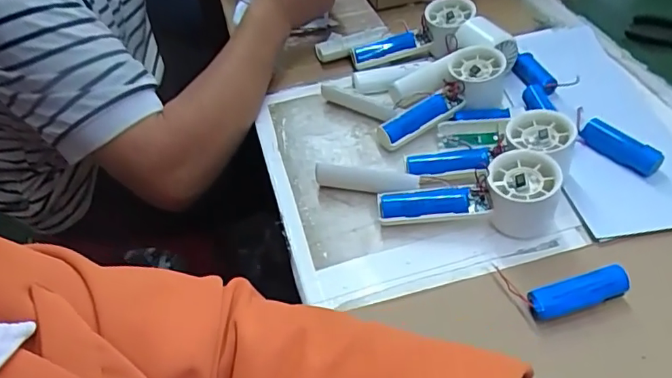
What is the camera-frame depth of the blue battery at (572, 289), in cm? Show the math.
Edges: (530, 308), (628, 277)
Physical size across the line of sight ≈ 7.7 cm
Size in the image = sqrt((628 - 530)^2 + (308 - 277)^2) = 103 px
Focal length ≈ 530 px
Distance = focal length * physical size / size in the image = 530 * 7.7 / 103 = 39.6 cm
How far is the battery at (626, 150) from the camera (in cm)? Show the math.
Edges: (583, 127), (659, 167)
Physical size across the line of sight ≈ 8.2 cm
Size in the image = sqrt((659 - 583)^2 + (167 - 127)^2) = 86 px
Distance = focal length * physical size / size in the image = 530 * 8.2 / 86 = 50.5 cm
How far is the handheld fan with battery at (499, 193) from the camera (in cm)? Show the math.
Edges: (377, 196), (555, 213)
Physical size across the line of sight ≈ 15.2 cm
Size in the image = sqrt((555 - 377)^2 + (213 - 196)^2) = 179 px
Distance = focal length * physical size / size in the image = 530 * 15.2 / 179 = 45.0 cm
